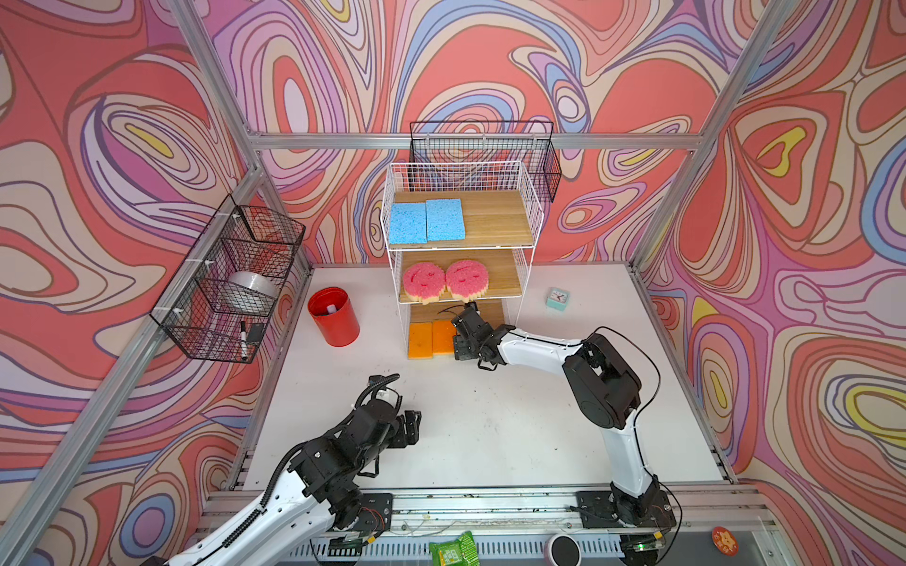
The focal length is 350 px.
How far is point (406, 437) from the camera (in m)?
0.692
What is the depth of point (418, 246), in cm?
69.6
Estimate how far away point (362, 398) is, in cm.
58.0
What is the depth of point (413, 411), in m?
0.707
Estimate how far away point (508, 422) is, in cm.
87.9
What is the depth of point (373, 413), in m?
0.580
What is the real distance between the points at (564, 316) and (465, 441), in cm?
50.3
